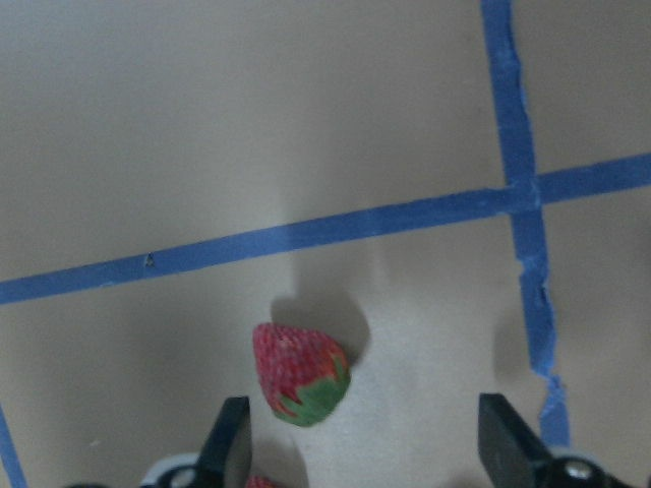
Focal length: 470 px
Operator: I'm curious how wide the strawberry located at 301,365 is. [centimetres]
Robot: 3.0 centimetres
